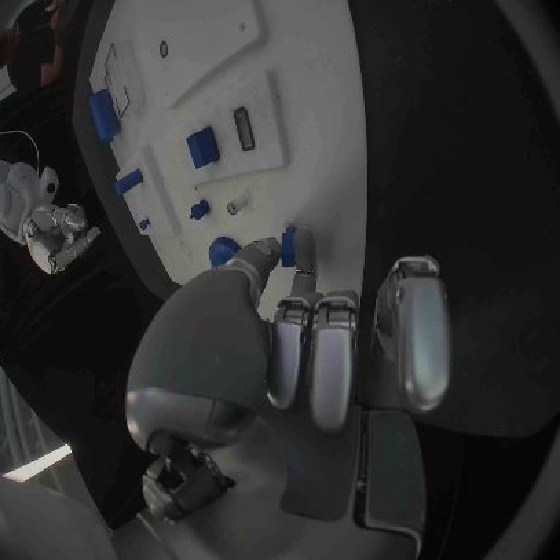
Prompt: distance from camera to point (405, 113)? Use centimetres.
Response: 7.0 centimetres

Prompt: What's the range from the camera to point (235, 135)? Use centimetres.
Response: 11.3 centimetres

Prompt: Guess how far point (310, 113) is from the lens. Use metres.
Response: 0.092 metres

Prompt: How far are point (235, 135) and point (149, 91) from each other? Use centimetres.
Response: 12.9 centimetres

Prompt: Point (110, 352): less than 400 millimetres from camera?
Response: No

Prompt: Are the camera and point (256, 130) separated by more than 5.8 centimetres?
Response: Yes

